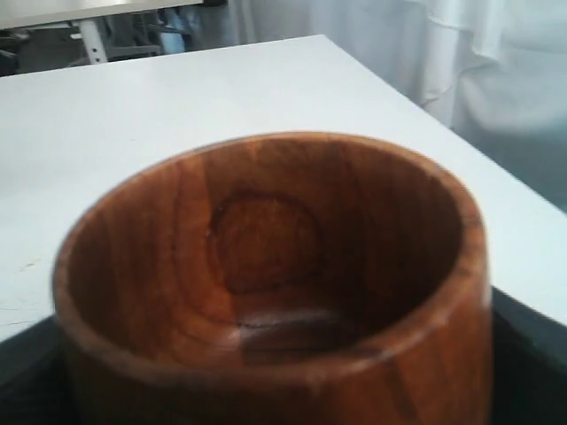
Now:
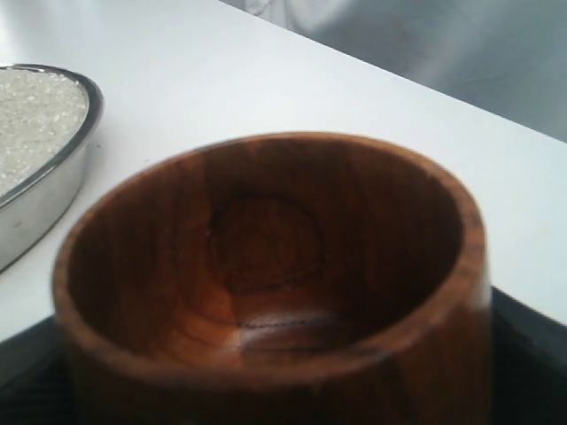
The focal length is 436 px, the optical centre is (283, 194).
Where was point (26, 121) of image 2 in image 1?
hidden
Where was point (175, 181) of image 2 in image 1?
moved
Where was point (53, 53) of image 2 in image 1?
hidden
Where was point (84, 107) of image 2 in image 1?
hidden
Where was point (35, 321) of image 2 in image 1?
on the gripper
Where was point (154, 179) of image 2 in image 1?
moved
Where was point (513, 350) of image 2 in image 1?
on the gripper
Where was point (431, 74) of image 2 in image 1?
out of view
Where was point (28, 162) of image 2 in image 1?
hidden
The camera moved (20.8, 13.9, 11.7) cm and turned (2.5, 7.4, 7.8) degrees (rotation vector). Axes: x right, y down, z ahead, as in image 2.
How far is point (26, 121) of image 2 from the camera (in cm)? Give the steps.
Same point in image 1: hidden, so can't triangulate
Depth ≈ 22.0 cm
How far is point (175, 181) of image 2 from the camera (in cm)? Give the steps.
Same point in image 1: it moved, so can't triangulate
Depth ≈ 11.0 cm
